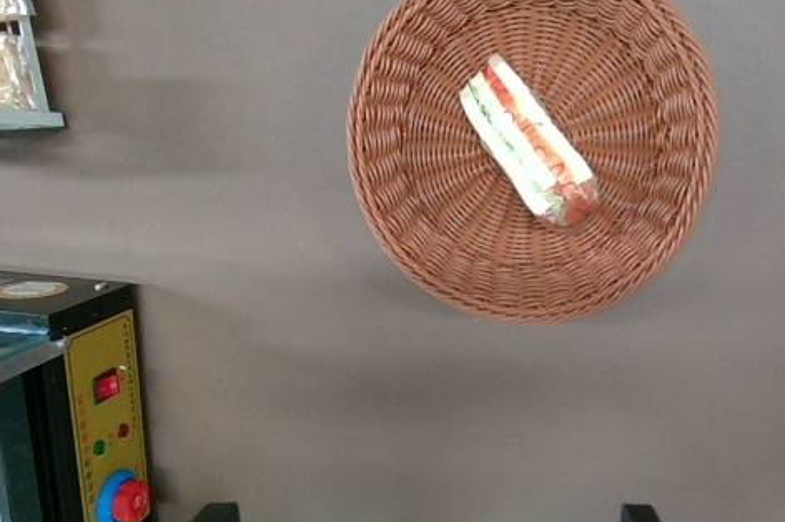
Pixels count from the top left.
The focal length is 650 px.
Input: Would the gripper's fingertips need to travel more than 0.3 m in a straight line to reach the sandwich?
A. No B. Yes
Output: B
Input: From the camera's perspective, does the basket near x=411, y=216 sit right or left of the hand?
A. left B. right
Output: A
Input: Should the gripper go up or down in the frame to retreat from the basket near x=411, y=216?
A. up B. down
Output: B
